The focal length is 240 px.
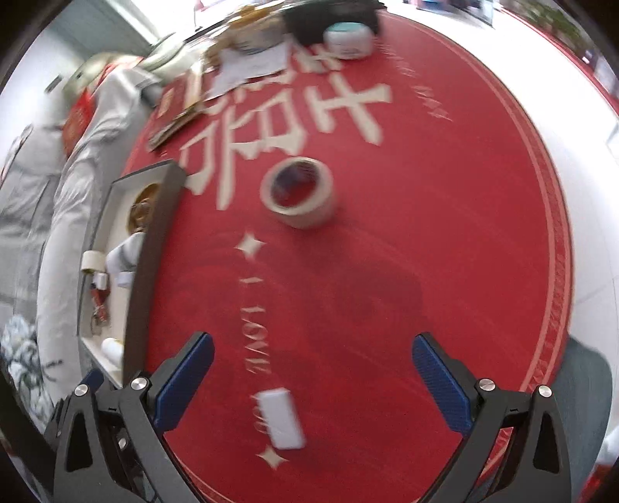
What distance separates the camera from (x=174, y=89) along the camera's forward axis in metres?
0.357

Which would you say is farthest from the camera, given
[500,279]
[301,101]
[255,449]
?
[301,101]

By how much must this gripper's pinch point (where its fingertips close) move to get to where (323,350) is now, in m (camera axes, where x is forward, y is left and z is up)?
(0.039, -0.007, -0.027)

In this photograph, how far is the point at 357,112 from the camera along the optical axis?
0.213m

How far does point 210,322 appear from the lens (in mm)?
203

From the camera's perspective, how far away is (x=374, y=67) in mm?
228

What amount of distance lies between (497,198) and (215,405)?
0.313 metres

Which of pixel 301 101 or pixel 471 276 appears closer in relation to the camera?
pixel 471 276

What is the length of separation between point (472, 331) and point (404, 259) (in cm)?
7.6

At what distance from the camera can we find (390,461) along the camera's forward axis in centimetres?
13.0

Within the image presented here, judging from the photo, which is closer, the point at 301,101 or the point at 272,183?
the point at 272,183

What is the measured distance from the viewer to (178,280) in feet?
0.747

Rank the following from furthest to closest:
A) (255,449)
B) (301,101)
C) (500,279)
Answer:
(301,101) → (255,449) → (500,279)

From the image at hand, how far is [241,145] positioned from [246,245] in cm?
13.1

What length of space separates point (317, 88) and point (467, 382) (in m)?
0.323

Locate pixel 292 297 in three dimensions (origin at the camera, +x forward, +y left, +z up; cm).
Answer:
(18.5, 1.6, -2.6)

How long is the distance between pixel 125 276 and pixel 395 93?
1.237ft

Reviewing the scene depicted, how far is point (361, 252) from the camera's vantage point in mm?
178

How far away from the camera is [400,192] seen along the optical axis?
0.179 meters

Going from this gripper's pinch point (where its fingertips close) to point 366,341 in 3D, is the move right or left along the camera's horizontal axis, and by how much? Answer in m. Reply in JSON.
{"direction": "right", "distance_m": 0.038}

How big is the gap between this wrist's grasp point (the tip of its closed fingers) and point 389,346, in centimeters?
6.4

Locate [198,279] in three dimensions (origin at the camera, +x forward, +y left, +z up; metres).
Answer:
(0.218, 0.113, -0.015)

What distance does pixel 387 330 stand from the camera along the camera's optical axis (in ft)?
0.520

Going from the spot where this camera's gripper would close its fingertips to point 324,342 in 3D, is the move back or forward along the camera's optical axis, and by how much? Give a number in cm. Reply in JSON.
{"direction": "forward", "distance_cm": 4.0}

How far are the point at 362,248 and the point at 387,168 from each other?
77 mm

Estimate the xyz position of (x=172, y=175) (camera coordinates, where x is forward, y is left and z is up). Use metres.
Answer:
(0.239, 0.170, 0.108)

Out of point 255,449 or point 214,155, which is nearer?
point 255,449
